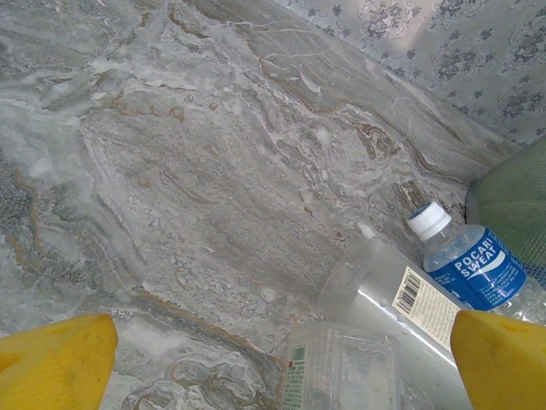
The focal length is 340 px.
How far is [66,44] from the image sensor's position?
0.272 metres

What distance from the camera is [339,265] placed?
25.9 centimetres

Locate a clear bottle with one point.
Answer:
(375, 291)

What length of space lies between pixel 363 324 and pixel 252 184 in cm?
13.8

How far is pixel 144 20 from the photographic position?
31.8cm

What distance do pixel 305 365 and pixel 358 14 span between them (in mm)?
421

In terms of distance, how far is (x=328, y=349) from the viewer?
0.183 metres

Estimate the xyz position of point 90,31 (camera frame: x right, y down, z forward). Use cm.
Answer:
(-16.2, -15.1, 28.8)

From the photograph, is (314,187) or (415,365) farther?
(314,187)

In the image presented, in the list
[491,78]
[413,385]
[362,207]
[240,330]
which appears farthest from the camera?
[491,78]

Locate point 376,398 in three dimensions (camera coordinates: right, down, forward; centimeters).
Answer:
(5.4, 10.4, 17.9)

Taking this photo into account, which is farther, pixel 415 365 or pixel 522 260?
pixel 522 260

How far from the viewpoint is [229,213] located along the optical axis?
0.258 m

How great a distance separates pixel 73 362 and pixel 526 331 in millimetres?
104

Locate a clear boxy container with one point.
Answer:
(341,368)

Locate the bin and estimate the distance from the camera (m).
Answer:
(512, 196), 0.313 m

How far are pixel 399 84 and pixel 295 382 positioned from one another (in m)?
0.381

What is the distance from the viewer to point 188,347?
0.207 metres

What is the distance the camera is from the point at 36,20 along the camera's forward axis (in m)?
0.272

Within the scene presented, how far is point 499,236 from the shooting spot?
0.312 metres
